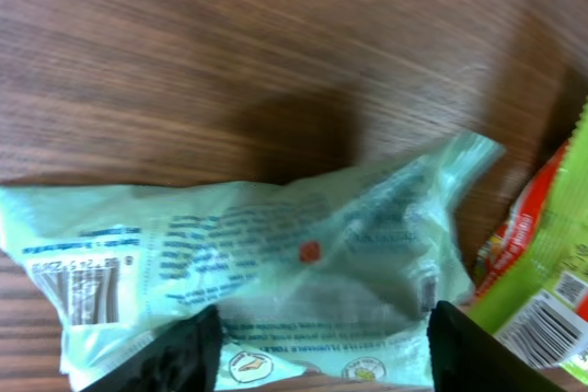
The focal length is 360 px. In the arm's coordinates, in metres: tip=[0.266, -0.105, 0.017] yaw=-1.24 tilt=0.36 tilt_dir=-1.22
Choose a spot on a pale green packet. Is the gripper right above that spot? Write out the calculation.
Pale green packet: at (319, 255)
Going straight down, the gripper lands at: (322, 321)
Offset right in the image ~ 0.000 m
Offset up in the image ~ 0.020 m
Image right, in the arm's axes = (cos(yaw), sin(yaw)) = (cos(-1.24), sin(-1.24)) = (0.325, -0.946)
Image up, in the arm's axes = (-sin(yaw), cos(yaw)) = (0.946, 0.325)
Move = offset right * image right + offset up * image up = 0.000 * (0.325, -0.946) + 0.020 * (0.946, 0.325) = (0.019, 0.007) m
Goal = tip + move = (0.266, -0.105) + (0.019, 0.007) = (0.285, -0.098) m
Length of the move = sqrt(0.019**2 + 0.007**2) = 0.02025 m
Lined up (within 0.02 m)? 0.02025 >= 0.02, so no
